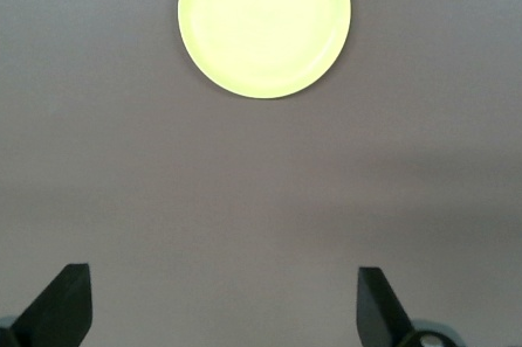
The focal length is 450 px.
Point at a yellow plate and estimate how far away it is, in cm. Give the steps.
Position in the image: (262, 9)
Opposite edges: (178, 11), (350, 11)
Size in the image = 350 - 178 = 172 px
Physical size ≈ 18.5 cm
Depth = focal length × physical size / size in the image = 450 × 18.5 / 172 = 48.4 cm
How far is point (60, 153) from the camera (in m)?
0.534
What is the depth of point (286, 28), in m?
0.497
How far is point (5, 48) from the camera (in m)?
0.517
